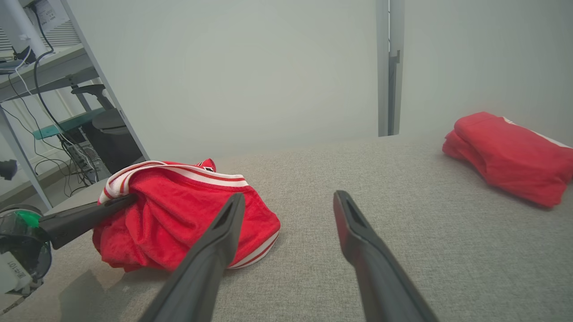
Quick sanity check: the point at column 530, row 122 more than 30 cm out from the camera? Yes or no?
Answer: Yes.
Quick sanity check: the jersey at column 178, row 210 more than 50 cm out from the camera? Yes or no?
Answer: No.
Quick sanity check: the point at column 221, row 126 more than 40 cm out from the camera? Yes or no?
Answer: Yes.
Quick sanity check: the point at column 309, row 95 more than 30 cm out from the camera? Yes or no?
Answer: Yes.
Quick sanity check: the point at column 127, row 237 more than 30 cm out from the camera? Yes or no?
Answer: No.
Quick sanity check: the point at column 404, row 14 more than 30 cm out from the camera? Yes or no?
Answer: Yes.
